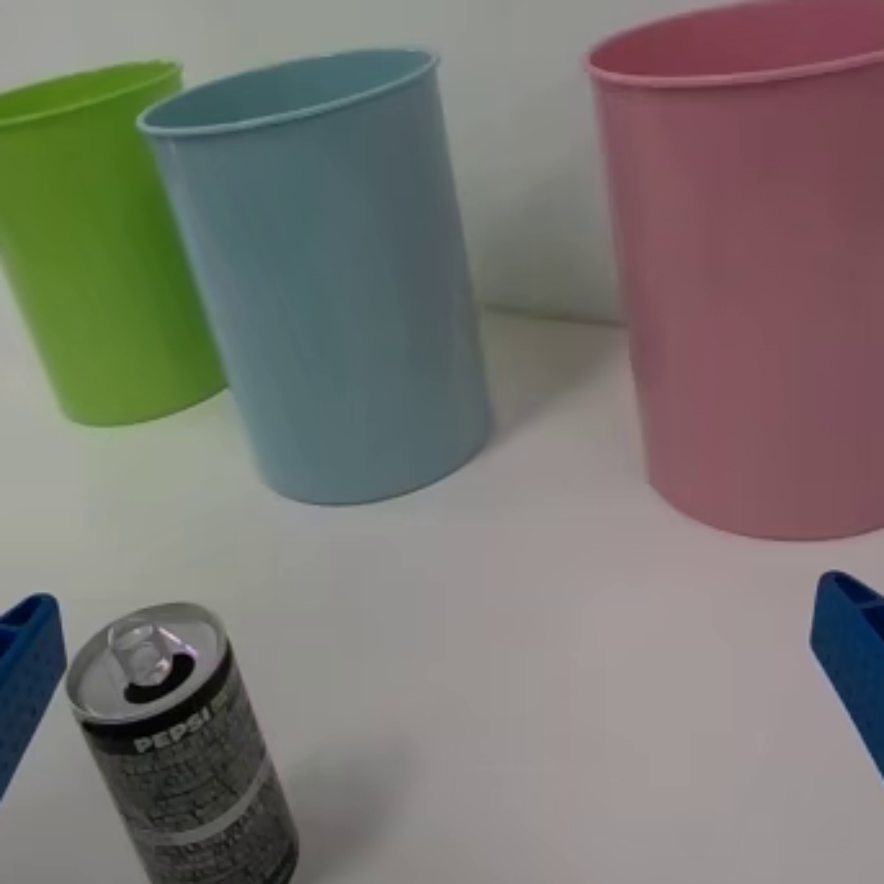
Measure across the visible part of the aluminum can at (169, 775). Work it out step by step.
Real size ≈ 5.1 cm
Edge pixels: (112, 799), (263, 738)
Size in the image = sqrt((263 - 112)^2 + (799 - 738)^2) = 163 px
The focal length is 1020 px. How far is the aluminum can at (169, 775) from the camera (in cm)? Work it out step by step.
Distance = focal length * real size / size in the image = 1020 * 5.1 / 163 = 31.9 cm
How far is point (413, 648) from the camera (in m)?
0.459
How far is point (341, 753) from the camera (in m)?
0.409
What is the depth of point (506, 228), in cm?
73.7
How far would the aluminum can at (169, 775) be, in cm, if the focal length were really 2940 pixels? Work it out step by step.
Distance = focal length * real size / size in the image = 2940 * 5.1 / 163 = 92.0 cm
